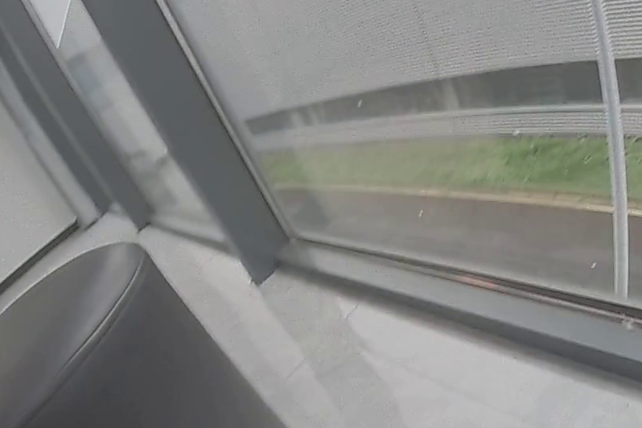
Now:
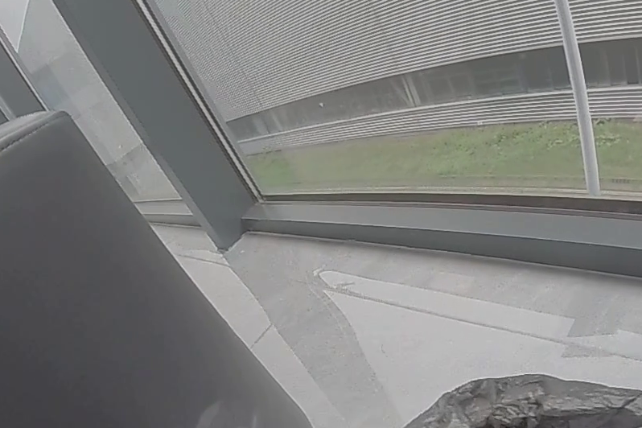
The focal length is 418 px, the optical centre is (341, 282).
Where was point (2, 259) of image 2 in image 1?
[122, 403]
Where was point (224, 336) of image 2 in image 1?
[261, 420]
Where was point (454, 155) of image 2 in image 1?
[464, 240]
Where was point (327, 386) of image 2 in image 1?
out of view
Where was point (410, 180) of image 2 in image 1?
[426, 252]
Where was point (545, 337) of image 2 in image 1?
[519, 417]
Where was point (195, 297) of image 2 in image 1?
[241, 394]
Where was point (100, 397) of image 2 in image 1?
out of view
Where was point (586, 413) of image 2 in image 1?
out of view
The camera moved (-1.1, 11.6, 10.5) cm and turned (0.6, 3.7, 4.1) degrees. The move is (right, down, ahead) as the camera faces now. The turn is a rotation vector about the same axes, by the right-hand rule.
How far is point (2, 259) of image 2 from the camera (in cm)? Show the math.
In image 1: (122, 403)
Lens distortion: too large to triangulate
Estimated depth: about 16.7 cm
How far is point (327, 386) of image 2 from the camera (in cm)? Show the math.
In image 1: out of view, so can't triangulate
Estimated depth: about 55.7 cm
